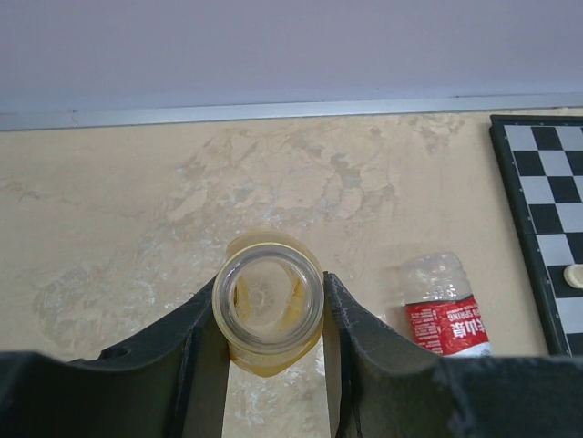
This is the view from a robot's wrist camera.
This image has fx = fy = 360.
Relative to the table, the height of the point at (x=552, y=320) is 2 cm.
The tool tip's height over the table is 22 cm.
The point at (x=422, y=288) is 5 cm above the table.
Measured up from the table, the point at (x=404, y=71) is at 4 cm.
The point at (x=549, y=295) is 2 cm above the table.
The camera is 37 cm above the table.
